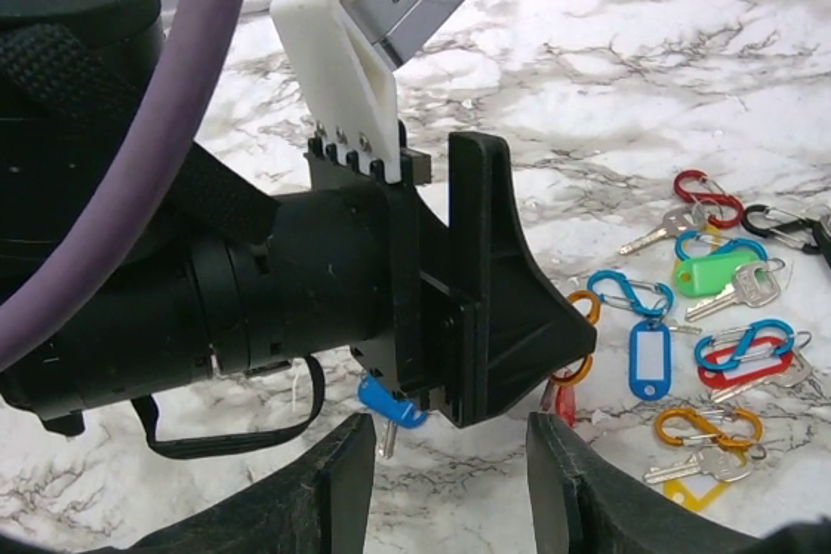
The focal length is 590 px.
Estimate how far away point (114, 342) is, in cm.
15.6
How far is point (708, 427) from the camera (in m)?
0.296
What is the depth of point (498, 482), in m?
0.317
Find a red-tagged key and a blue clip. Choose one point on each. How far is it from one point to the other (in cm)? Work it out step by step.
Red-tagged key: at (768, 365), depth ≈ 30.6 cm
Blue clip: at (748, 334), depth ≈ 31.2 cm
Difference in the image plane ≈ 1.8 cm
Depth difference = 31.2 - 30.6 = 0.6 cm
Distance = √(difference in the image plane² + depth difference²) = √(1.8² + 0.6²) = 1.9 cm
